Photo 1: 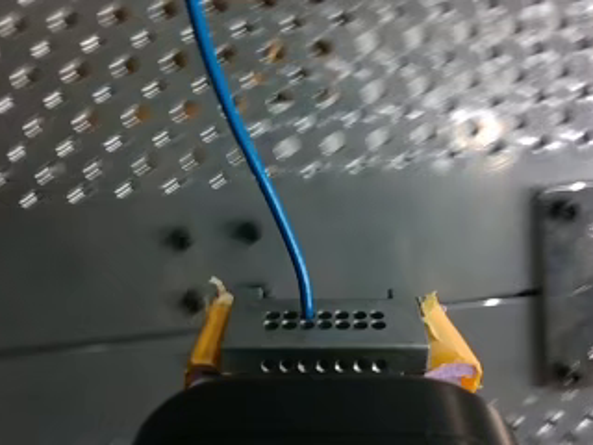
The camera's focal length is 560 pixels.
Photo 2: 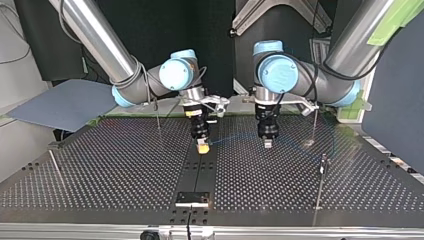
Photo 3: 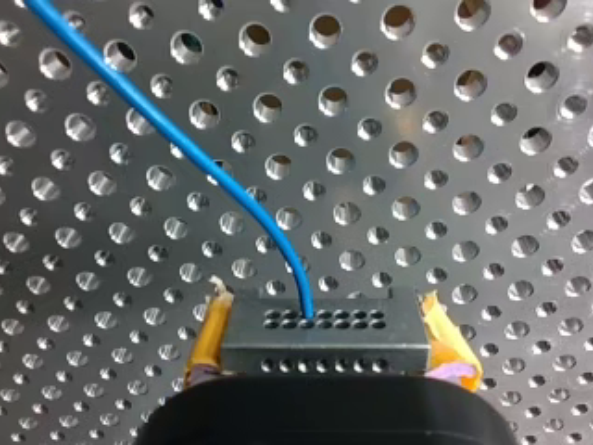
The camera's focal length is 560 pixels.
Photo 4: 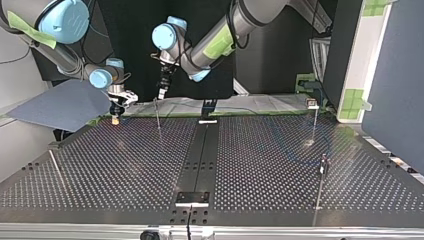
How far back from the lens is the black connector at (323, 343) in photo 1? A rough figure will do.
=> ~5 inches
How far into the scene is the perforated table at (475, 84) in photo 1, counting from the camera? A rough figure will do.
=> ~9 inches
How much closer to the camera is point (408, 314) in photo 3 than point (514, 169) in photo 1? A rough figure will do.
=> 5 inches
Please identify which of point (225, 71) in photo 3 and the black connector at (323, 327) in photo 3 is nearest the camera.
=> the black connector at (323, 327) in photo 3
